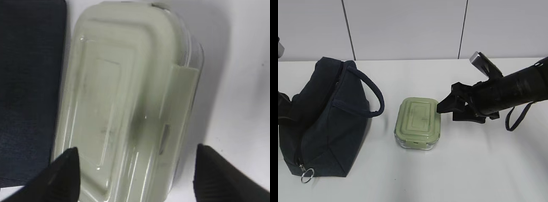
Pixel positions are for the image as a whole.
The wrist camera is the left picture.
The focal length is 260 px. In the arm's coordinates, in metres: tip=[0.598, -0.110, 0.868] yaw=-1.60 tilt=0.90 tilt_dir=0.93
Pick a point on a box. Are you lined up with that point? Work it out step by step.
Box: at (122, 108)
Where the gripper would land if it went straight down: (222, 147)
Error right in the picture ≈ -0.036 m
Error up in the picture ≈ 0.028 m
Picture right, in the arm's axes = (cos(yaw), sin(yaw)) = (cos(-1.60), sin(-1.60)) = (-0.029, -1.000)
Picture up, in the arm's axes = (-sin(yaw), cos(yaw)) = (1.000, -0.029)
Move = error right × picture right + error up × picture up = -0.036 × (-0.029, -1.000) + 0.028 × (1.000, -0.029) = (0.029, 0.035) m
Goal = tip + move = (0.598, -0.110) + (0.029, 0.035) = (0.627, -0.075) m
Length of the move = √(0.029² + 0.035²) = 0.045 m
Lined up (within 0.02 m)? 0.045 ≥ 0.02, so no
